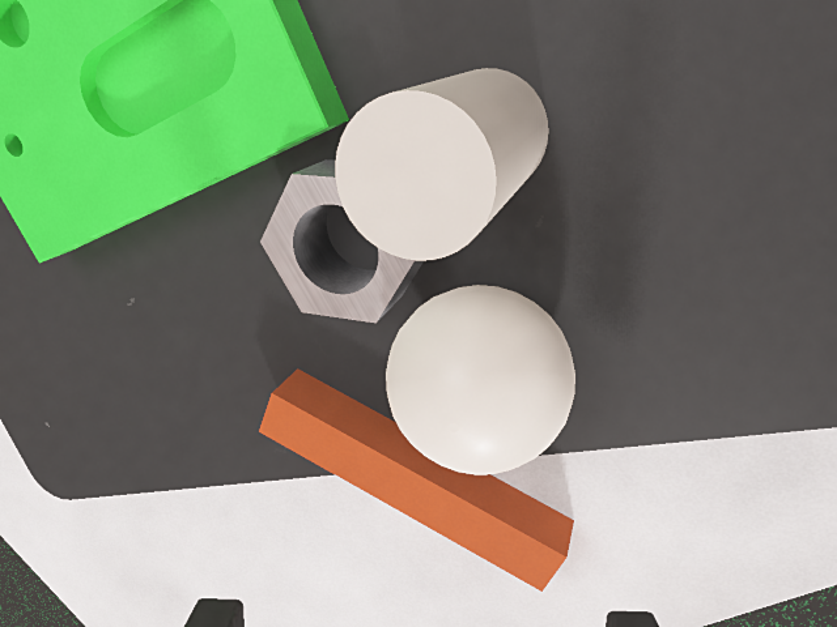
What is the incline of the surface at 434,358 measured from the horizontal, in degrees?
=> Approx. 37°.
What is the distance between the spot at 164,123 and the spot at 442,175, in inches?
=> Approx. 3.4 in.
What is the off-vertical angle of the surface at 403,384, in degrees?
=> Approx. 51°.
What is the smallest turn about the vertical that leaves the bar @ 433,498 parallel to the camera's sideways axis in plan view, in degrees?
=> Approx. 22°.
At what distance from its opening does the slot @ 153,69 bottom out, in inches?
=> Approx. 0.2 in.
